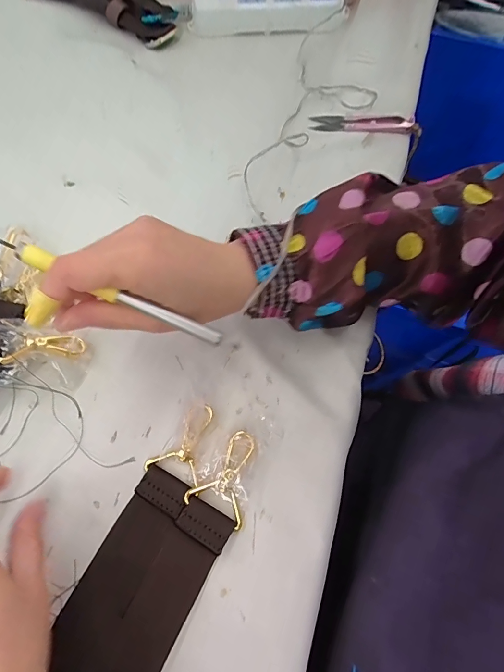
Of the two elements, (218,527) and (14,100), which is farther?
(14,100)

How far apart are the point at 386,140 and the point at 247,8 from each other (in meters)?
0.259

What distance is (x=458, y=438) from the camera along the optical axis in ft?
0.864

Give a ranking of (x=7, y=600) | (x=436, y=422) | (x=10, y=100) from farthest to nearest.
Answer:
1. (x=10, y=100)
2. (x=436, y=422)
3. (x=7, y=600)

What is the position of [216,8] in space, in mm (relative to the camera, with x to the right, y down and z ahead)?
(-47, -405, 480)

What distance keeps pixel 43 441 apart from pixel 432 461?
0.276m

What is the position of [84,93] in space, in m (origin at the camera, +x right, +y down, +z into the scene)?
(-0.194, -0.277, 0.421)

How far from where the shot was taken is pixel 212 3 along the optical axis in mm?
476

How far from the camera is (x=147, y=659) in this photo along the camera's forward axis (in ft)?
0.690

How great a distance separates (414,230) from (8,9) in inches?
22.48

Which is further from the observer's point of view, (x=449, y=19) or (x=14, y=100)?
(x=449, y=19)

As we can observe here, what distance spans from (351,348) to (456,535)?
14.1 cm

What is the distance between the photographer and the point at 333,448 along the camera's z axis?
0.912 ft

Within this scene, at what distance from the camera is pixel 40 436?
0.257m

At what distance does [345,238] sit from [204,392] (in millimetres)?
147

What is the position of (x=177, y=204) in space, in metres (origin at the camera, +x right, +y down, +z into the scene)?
(-0.078, -0.133, 0.381)

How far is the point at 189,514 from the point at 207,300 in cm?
14.0

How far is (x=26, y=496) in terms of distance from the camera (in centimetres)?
23.6

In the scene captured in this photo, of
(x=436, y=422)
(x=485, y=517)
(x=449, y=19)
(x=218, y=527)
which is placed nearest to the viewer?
(x=485, y=517)

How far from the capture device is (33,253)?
0.195 m

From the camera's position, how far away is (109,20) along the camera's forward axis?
1.531 feet

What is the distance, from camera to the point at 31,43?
446 mm

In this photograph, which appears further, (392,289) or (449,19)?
(449,19)
